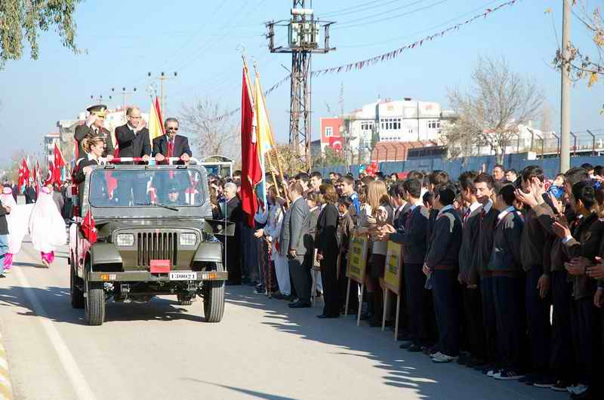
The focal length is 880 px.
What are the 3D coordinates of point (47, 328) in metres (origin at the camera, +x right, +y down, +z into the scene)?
(-3.61, 1.83, 12.53)

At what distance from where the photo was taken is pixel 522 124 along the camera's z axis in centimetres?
5300

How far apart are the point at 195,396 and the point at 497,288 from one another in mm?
3314

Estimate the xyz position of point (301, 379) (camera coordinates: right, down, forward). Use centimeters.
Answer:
(0, 183, 902)

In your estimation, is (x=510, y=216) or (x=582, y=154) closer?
(x=510, y=216)

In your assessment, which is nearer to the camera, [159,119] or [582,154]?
[159,119]

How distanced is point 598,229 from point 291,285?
8.48 metres

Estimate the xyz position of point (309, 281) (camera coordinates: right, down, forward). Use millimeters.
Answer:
(121, 1376, 14828)

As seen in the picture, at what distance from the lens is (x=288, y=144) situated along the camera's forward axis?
43.5 metres

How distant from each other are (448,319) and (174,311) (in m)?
5.75

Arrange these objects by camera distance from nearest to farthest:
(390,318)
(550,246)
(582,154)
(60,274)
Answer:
(550,246), (390,318), (60,274), (582,154)

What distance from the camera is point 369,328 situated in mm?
12648

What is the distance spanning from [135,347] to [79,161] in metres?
4.36

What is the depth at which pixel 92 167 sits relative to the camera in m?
13.6

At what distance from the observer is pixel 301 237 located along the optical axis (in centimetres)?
1477

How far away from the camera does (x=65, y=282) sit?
18656 millimetres

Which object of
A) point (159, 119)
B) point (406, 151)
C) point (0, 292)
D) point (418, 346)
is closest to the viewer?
point (418, 346)

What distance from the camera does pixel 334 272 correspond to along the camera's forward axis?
13.9 m

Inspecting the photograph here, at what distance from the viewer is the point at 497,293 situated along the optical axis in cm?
923

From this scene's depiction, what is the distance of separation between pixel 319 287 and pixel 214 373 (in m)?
6.75

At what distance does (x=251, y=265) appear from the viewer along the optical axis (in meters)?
18.5

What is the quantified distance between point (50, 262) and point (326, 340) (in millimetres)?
12889

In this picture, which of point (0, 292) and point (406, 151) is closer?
point (0, 292)
